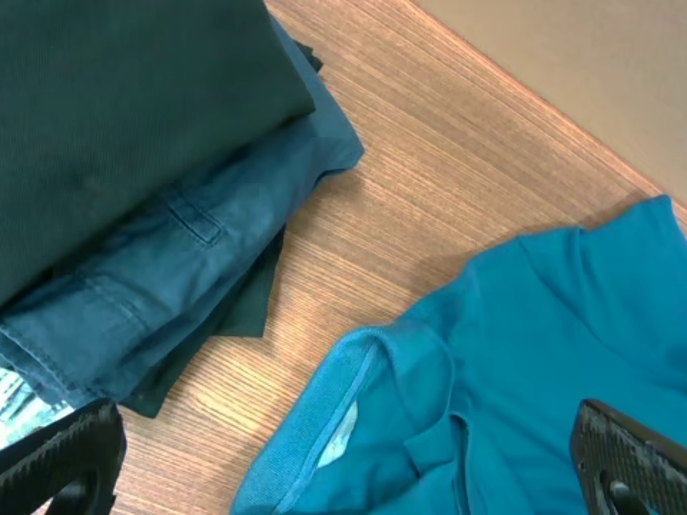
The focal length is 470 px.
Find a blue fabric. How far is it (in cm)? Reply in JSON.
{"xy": [82, 335], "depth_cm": 19.9}
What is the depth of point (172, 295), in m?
0.229
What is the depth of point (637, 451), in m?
0.074
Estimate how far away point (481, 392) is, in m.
0.353
